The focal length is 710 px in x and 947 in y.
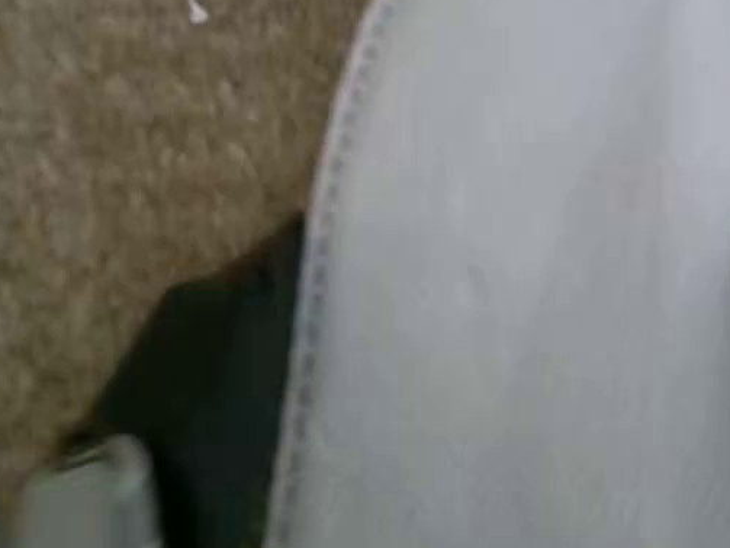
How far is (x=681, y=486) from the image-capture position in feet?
0.38

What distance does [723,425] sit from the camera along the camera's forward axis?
119 millimetres

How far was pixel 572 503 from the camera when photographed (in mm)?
116

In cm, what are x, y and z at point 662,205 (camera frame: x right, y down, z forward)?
(5.8, -1.0, 13.0)

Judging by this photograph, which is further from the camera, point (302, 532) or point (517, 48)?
point (517, 48)

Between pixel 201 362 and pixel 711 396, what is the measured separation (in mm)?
88

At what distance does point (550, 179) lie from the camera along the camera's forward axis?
0.436 feet

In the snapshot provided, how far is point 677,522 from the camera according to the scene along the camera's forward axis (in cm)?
11.5

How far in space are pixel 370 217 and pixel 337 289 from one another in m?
0.01

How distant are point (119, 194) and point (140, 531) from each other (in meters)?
0.06

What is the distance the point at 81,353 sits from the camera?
0.381 ft

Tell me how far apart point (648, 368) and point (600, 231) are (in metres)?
0.02

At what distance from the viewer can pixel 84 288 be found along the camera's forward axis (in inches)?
4.69

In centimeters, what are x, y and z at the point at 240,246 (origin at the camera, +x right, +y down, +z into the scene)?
(-2.1, -0.4, 12.5)

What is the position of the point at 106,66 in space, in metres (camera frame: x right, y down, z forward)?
(-0.044, -0.027, 0.131)

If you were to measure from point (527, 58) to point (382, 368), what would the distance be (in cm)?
5.7

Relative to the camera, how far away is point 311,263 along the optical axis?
0.13 metres

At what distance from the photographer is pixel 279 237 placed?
11.3cm

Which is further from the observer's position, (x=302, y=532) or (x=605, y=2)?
(x=605, y=2)
